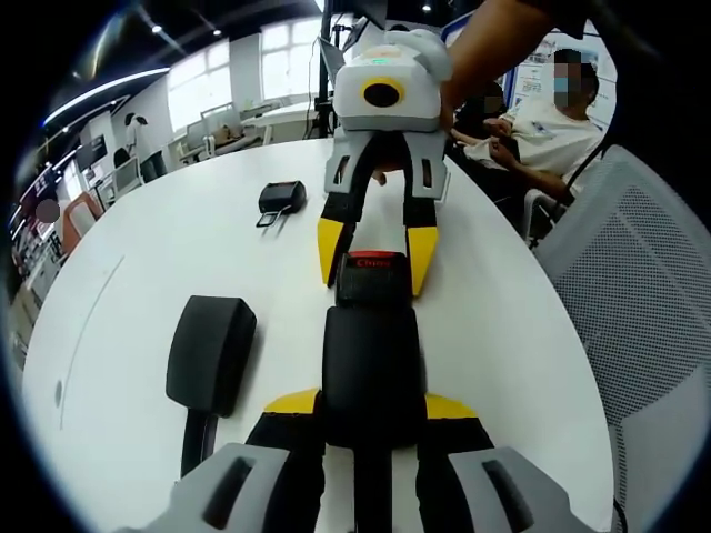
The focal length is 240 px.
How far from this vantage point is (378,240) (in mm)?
221

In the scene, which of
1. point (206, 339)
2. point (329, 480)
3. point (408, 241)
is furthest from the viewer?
point (408, 241)

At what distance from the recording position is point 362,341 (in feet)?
0.36

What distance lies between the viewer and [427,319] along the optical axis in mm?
161

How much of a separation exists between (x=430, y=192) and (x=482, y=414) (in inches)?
6.04

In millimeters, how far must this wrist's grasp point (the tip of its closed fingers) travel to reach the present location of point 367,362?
27

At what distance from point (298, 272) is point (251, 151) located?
0.53 m

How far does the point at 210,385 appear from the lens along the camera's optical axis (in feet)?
0.33

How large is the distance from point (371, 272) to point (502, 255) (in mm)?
153

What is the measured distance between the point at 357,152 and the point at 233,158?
1.646ft

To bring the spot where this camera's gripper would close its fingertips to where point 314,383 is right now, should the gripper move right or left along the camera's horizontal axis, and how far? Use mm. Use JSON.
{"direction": "left", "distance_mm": 33}

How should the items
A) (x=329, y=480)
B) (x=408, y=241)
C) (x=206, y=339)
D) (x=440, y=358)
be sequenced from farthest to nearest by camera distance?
(x=408, y=241)
(x=440, y=358)
(x=206, y=339)
(x=329, y=480)

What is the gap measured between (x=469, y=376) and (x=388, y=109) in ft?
0.63

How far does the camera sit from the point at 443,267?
198mm

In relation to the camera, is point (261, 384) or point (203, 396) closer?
point (203, 396)

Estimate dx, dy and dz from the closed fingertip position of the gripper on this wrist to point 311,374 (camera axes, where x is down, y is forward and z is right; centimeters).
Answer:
(-0.6, 1.6, -3.6)

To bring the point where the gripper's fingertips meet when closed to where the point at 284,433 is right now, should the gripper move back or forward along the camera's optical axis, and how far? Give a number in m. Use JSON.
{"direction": "back", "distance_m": 0.045}

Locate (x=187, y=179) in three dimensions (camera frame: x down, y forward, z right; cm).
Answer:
(-26.0, 40.8, -43.2)

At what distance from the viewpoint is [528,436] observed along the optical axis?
9.8cm

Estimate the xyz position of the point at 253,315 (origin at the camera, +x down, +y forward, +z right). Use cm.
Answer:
(2.0, 14.6, -7.5)

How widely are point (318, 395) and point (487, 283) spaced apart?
16.3 cm

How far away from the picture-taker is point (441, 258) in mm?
207

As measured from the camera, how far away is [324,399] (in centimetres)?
9.6

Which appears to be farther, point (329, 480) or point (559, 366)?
point (559, 366)

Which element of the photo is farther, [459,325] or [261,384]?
[459,325]

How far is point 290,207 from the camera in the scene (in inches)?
9.66

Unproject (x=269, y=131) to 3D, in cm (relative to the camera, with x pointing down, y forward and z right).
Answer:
(-156.7, 186.8, -96.9)
